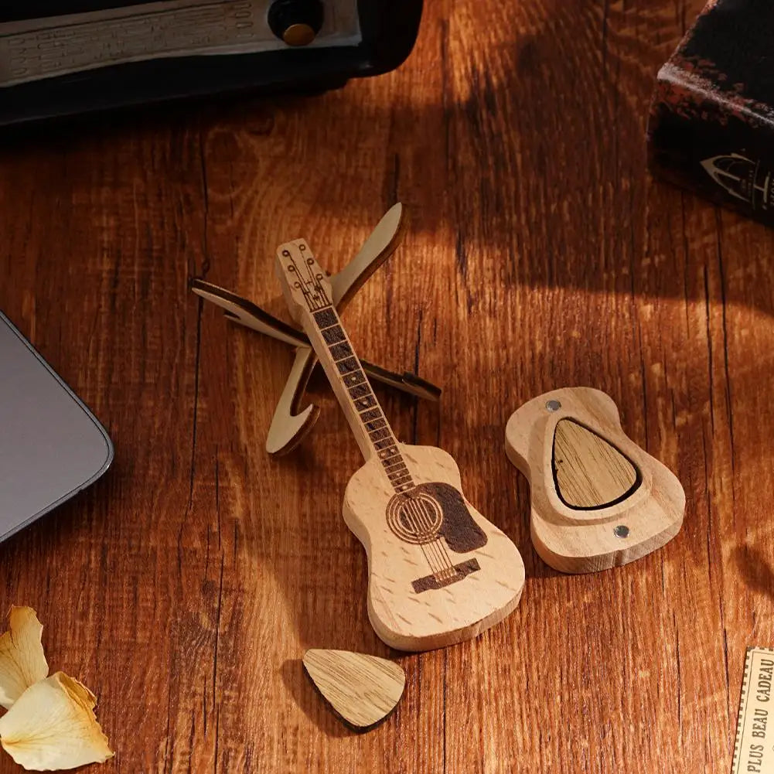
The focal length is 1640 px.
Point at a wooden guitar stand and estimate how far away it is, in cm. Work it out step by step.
Pixel: (306, 358)
Edges: (267, 449), (402, 205)
Size in the image = sqrt((402 - 267)^2 + (449 - 205)^2) = 279 px
True size ≈ 8.0 cm
Distance = focal length * true size / size in the image = 1640 * 8.0 / 279 = 47.0 cm
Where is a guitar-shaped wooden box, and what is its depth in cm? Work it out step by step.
Pixel: (404, 499)
Edges: (285, 245), (468, 639)
Size in the image = sqrt((468 - 285)^2 + (639 - 245)^2) = 434 px
True size ≈ 11.9 cm
Distance = focal length * true size / size in the image = 1640 * 11.9 / 434 = 45.0 cm
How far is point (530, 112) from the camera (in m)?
0.537
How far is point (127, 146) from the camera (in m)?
0.529
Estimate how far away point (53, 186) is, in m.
0.521
